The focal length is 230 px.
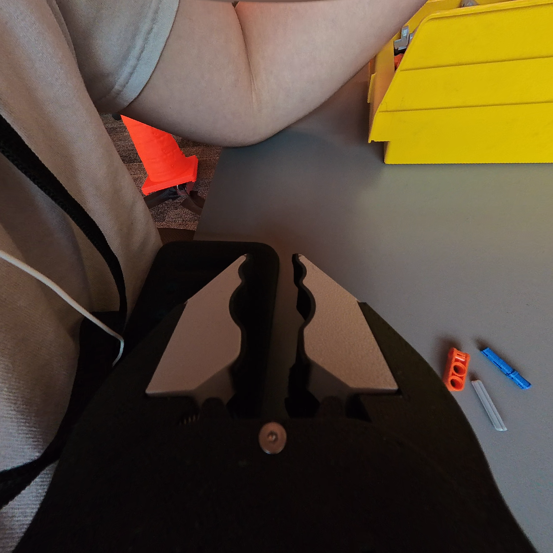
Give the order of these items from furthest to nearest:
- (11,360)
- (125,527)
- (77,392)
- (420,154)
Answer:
1. (420,154)
2. (77,392)
3. (11,360)
4. (125,527)

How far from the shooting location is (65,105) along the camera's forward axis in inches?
4.86

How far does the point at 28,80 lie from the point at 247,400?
0.193 meters

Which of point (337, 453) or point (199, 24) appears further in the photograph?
point (199, 24)

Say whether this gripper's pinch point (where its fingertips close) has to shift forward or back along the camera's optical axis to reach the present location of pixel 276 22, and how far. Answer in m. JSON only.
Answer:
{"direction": "forward", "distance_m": 0.020}

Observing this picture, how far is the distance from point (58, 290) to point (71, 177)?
0.209 ft

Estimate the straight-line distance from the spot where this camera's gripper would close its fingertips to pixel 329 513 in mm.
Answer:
126

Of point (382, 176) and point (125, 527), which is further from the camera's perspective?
point (382, 176)

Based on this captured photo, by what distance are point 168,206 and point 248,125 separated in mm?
1204

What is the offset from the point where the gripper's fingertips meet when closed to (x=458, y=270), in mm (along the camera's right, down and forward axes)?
(129, 9, 9)

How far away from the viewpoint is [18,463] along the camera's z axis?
9.5 centimetres

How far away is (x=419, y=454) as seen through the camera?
0.048 m

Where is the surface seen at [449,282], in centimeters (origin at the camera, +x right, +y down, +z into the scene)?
(11.8, 0.4, 15.9)

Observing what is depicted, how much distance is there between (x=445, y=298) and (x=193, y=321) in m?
0.159

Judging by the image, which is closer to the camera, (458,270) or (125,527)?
(125,527)

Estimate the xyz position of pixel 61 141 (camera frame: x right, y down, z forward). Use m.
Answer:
(-0.114, -0.071, 0.123)

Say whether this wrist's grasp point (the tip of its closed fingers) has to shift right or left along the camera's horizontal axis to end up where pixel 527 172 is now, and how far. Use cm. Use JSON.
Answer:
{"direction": "right", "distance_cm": 20.7}

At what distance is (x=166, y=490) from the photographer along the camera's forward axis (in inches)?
1.69

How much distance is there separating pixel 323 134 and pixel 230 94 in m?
0.106

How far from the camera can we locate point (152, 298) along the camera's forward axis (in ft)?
0.543

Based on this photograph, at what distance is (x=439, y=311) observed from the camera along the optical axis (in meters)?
0.151

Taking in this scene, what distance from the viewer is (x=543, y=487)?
108 millimetres

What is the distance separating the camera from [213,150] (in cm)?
141.6

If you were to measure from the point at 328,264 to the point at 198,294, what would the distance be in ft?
0.360

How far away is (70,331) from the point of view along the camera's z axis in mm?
128

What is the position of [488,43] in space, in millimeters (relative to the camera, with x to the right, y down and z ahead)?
(118, -130, 129)

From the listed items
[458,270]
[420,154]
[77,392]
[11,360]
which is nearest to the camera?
[11,360]
